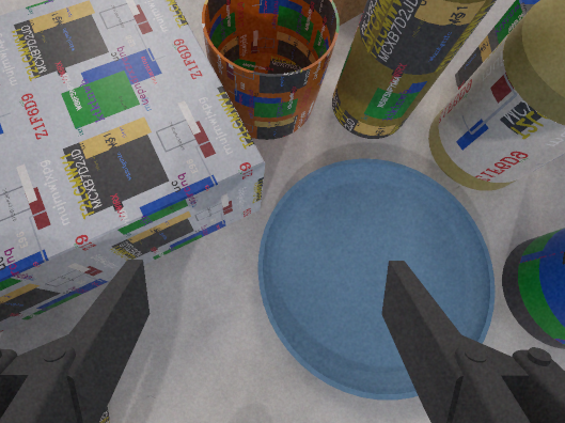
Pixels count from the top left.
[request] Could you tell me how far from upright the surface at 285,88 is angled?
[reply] 1°
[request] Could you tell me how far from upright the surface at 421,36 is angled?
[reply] 0°
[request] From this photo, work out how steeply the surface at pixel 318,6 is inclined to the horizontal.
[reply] 89°
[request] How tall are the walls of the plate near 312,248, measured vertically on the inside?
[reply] 0.009 m
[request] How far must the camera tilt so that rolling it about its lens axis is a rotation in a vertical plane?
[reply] 72°
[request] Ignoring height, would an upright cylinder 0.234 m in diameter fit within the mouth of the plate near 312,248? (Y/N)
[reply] N
